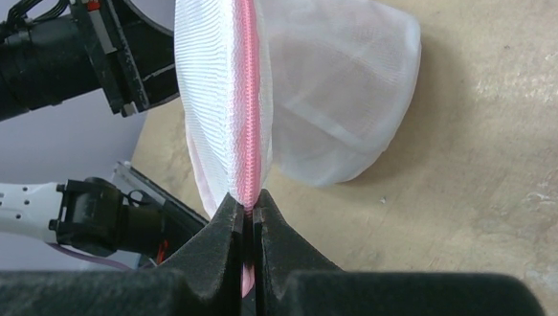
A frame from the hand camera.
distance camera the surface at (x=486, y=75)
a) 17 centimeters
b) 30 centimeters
b
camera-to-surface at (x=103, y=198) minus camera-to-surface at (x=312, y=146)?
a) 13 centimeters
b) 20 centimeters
b
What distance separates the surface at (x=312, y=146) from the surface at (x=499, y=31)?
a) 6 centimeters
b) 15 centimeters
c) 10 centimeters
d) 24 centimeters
b
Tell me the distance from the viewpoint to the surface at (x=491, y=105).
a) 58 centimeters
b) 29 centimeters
b
